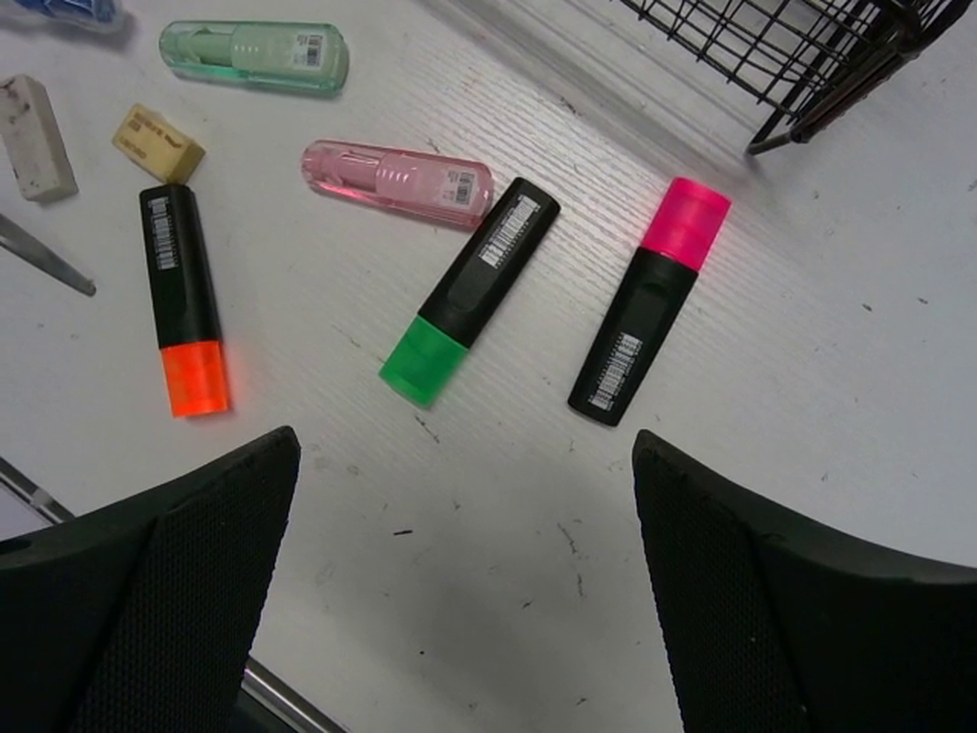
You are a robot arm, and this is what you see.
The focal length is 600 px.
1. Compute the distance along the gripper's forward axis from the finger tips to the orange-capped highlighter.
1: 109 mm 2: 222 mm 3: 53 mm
1
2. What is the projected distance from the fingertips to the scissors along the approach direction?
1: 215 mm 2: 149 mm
2
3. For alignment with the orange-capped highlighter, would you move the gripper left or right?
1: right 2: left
2
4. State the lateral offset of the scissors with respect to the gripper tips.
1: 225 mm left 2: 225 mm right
1
